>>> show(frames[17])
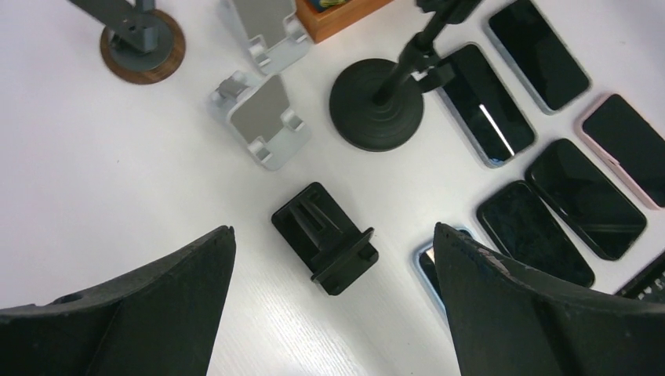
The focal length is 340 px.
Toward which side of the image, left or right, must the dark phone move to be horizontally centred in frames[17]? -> left
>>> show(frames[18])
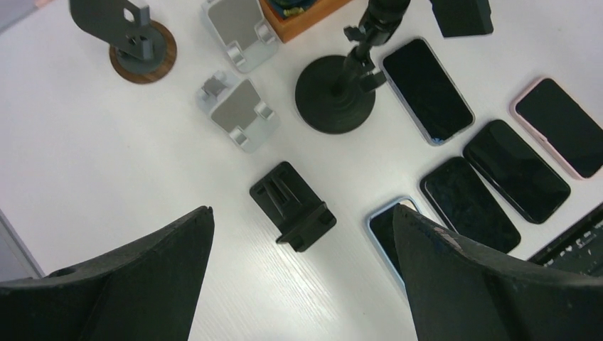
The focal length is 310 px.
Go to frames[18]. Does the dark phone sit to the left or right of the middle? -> right
